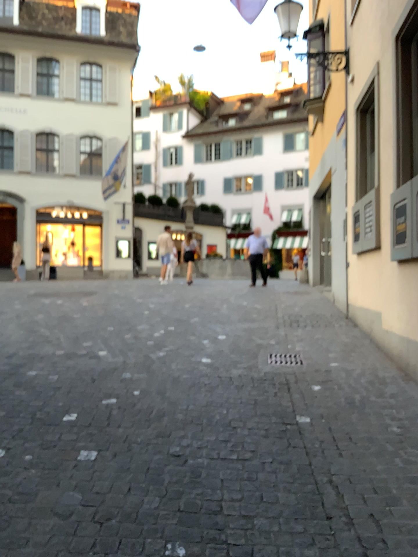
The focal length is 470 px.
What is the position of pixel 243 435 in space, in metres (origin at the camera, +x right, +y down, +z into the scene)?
(0.24, 1.08, 3.12)

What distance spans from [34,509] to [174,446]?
92 centimetres

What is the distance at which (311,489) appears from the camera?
2.50 meters

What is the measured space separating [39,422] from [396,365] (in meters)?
3.37

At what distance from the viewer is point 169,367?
4.48 m

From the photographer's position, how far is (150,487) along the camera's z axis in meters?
2.45

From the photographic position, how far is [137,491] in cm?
241

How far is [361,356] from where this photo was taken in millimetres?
4984

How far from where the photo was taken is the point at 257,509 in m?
2.31

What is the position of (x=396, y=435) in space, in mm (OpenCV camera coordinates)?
(1260, 1091, 3143)

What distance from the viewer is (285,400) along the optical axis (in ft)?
12.5

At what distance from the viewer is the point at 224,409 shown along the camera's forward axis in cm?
356

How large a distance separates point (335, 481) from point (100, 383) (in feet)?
7.04

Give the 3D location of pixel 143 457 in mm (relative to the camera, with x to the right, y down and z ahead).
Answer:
(-380, 1088, 2764)

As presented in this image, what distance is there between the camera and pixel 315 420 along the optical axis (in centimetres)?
342
